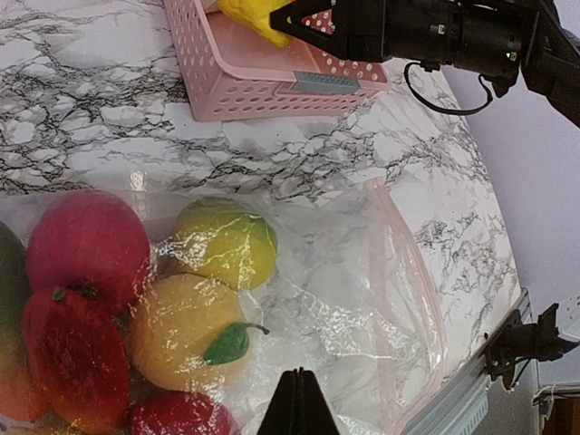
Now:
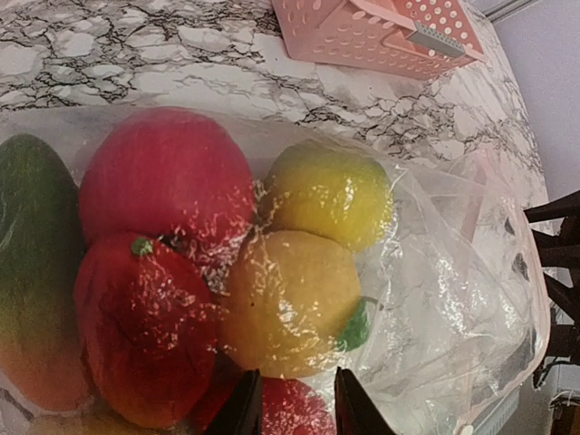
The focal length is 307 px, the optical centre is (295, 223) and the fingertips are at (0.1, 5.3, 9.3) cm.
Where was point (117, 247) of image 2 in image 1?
[44, 296]
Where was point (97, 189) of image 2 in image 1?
[34, 258]
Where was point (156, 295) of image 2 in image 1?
[70, 326]
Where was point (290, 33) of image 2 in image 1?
[194, 99]
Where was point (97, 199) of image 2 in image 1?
[35, 265]
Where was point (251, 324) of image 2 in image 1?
[144, 347]
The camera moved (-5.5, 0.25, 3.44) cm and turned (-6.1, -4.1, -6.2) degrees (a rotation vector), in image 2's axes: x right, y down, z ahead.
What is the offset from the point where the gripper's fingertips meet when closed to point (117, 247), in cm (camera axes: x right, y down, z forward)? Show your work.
In image 1: (44, 296)
Lens distortion: too large to triangulate
Estimated depth: about 8.0 cm
Right of the camera: about -5.3 cm
Down from the camera: about 0.7 cm
Offset = (right, down, depth) - fingertips = (-5.3, 0.7, 8.0) - (0.1, 5.3, 9.3) = (-5.4, -4.6, -1.3) cm
Is that point where the fingertips would close? no
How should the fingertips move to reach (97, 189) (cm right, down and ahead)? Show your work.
In image 1: (34, 258)
Lens distortion: too large to triangulate
Estimated depth: about 9.0 cm
Right of the camera: about -6.8 cm
Down from the camera: about -1.2 cm
Offset = (right, down, depth) - fingertips = (-6.8, -1.2, 9.0) - (0.1, 5.3, 9.3) = (-6.9, -6.5, -0.3) cm
Is that point where the fingertips would close? no
